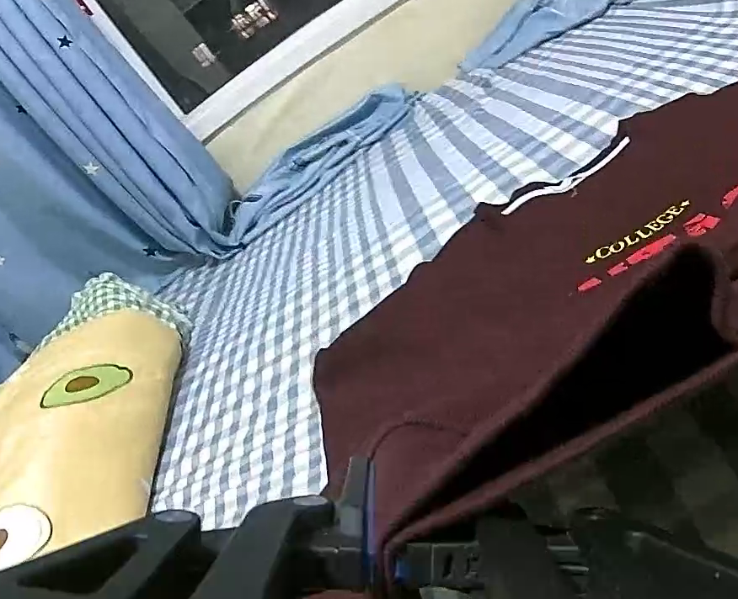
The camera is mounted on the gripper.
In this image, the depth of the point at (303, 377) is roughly 680 mm.
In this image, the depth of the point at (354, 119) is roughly 1435 mm.
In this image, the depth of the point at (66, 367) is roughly 817 mm.
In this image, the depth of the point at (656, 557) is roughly 76 mm.
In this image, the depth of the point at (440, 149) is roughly 1034 mm.
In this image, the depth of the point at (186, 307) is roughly 1268 mm.
